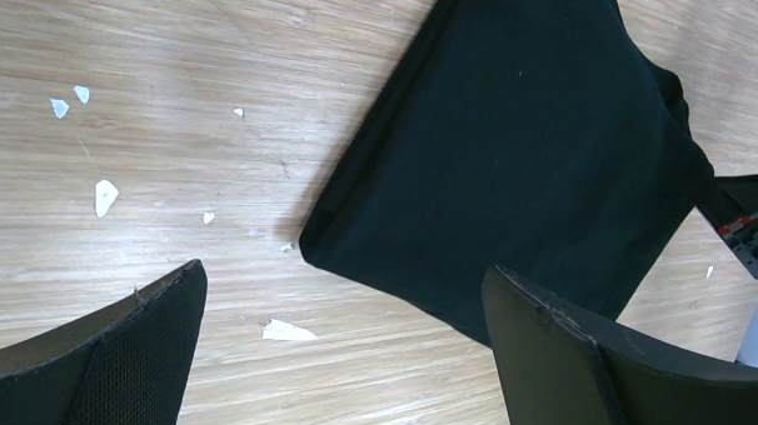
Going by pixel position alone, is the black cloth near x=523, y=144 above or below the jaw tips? The black cloth near x=523, y=144 appears above the jaw tips in the photo.
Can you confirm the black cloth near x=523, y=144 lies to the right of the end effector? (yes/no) Yes
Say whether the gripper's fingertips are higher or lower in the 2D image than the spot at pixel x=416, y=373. In the 2D image, the gripper's fingertips appear higher than the spot at pixel x=416, y=373.
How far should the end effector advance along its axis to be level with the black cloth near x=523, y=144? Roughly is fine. I'd say 0.16 meters.
